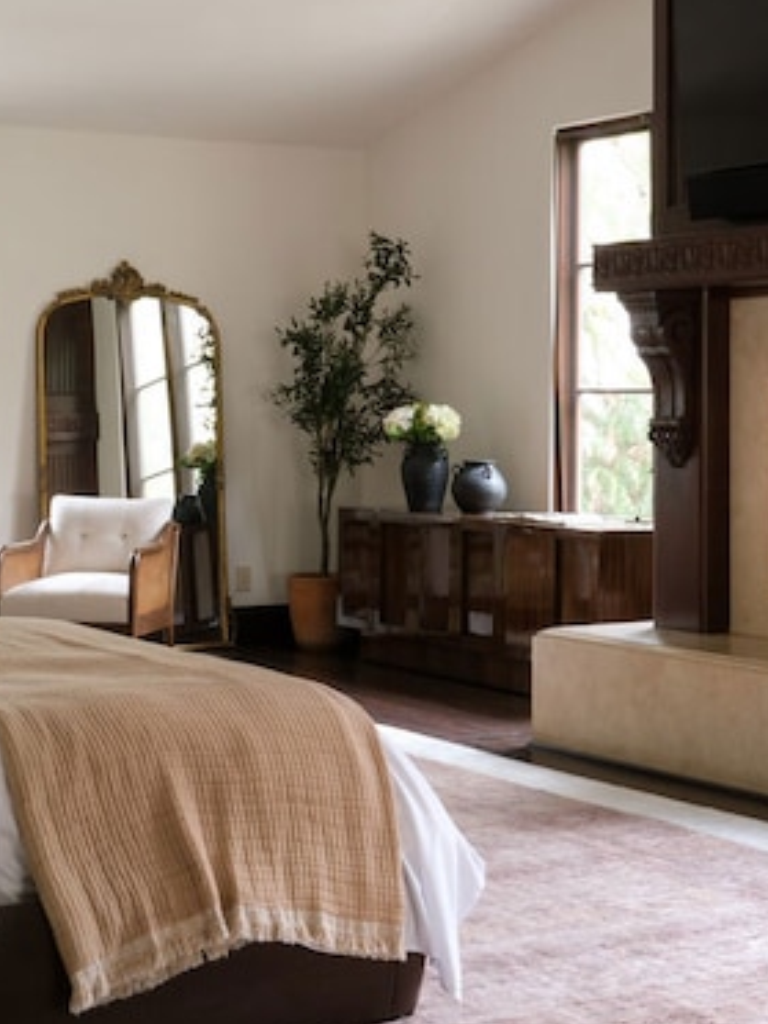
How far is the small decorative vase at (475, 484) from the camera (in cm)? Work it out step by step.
Edges: (450, 487), (508, 487)
Real size ≈ 23.8 cm
Size in pixels = 508 − 450 = 58 px
Focal length ≈ 2140 px
Depth = focal length × real size / size in pixels = 2140 × 23.8 / 58 = 878.1 cm
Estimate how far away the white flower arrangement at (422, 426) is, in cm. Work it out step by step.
Edges: (382, 421), (462, 425)
Real size ≈ 33.5 cm
Size in pixels = √((462 − 382)² + (425 − 421)²) = 80 px
Depth = focal length × real size / size in pixels = 2140 × 33.5 / 80 = 896.1 cm
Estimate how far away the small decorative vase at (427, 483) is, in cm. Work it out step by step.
Edges: (424, 442), (424, 514)
Real size ≈ 30.3 cm
Size in pixels = 514 − 442 = 72 px
Depth = focal length × real size / size in pixels = 2140 × 30.3 / 72 = 900.6 cm
